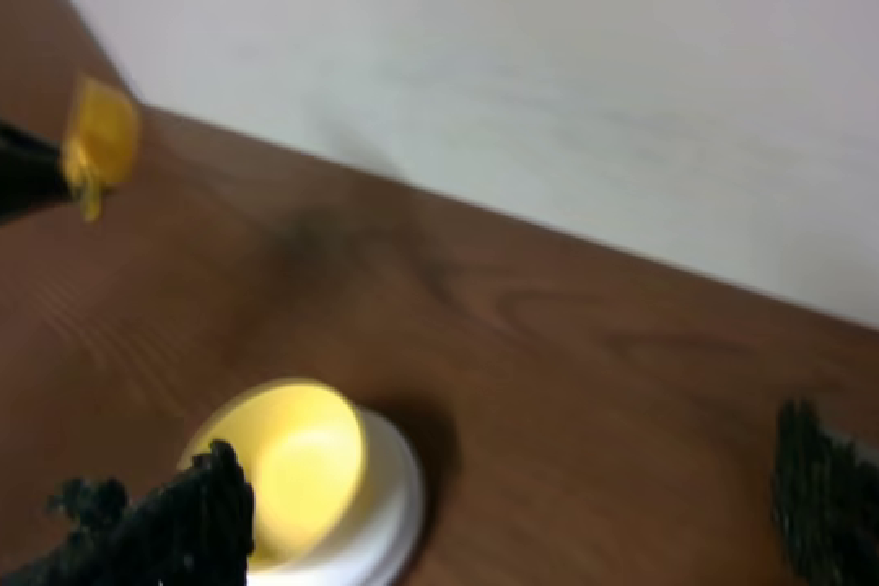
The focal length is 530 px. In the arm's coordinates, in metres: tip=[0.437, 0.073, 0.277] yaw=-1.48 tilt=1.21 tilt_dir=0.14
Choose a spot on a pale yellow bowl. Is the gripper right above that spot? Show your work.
Pale yellow bowl: pixel (288, 424)
Where the gripper would land: below the image
Gap right in the image ≈ -0.168 m
Gap up in the image ≈ 0.150 m
Image right, in the arm's axes = (cos(yaw), sin(yaw)) = (cos(-1.48), sin(-1.48)) = (0.091, -0.996)
Image up, in the arm's axes = (-sin(yaw), cos(yaw)) = (0.996, 0.091)
Move = gap right × image right + gap up × image up = -0.168 × (0.091, -0.996) + 0.150 × (0.996, 0.091) = (0.134, 0.181) m
Goal = tip + move = (0.437, 0.073) + (0.134, 0.181) = (0.571, 0.254) m
Distance to move = √(0.134² + 0.181²) = 0.225 m
Lined up (within 0.02 m)? 0.225 ≥ 0.02, so no
